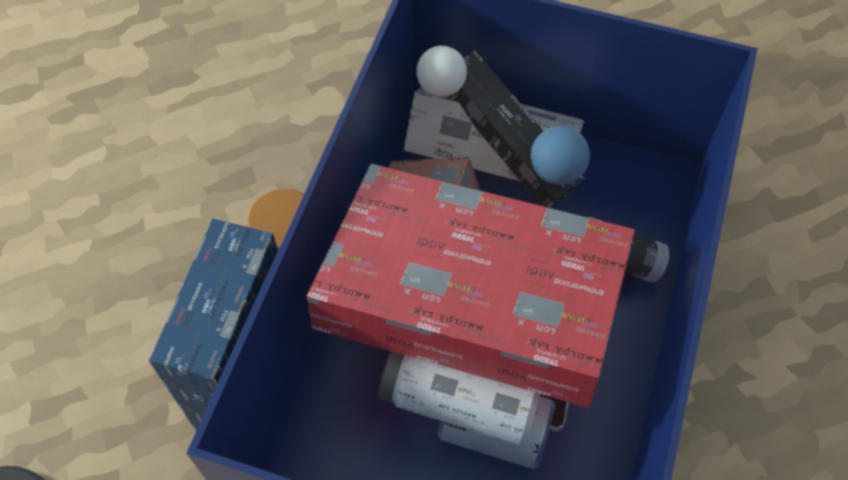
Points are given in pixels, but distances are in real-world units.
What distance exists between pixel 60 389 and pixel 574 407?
0.579m

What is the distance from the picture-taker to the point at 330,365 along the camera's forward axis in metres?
1.090

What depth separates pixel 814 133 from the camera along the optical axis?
124.9 centimetres

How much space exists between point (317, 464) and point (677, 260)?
19.27 inches

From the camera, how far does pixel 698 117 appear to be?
1.151 meters

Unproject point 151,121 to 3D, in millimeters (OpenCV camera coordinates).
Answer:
(-360, -157, 1264)

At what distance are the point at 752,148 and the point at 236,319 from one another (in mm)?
722

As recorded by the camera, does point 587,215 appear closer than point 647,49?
No

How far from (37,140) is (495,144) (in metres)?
0.602

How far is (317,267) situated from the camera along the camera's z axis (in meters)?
1.047

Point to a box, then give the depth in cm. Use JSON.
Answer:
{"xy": [506, 128], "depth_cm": 111.3}

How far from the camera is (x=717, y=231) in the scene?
0.924 metres

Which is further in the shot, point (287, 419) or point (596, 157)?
point (596, 157)

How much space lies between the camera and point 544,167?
1059 mm

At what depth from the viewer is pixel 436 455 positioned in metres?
1.039

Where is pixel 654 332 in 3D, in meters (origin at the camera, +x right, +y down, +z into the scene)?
(0.267, 0.107, 1.108)

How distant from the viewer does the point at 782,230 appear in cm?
117.7

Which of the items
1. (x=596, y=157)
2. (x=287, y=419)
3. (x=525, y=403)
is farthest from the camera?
(x=596, y=157)

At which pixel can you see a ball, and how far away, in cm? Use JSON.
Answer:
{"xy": [441, 71], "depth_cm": 106.5}
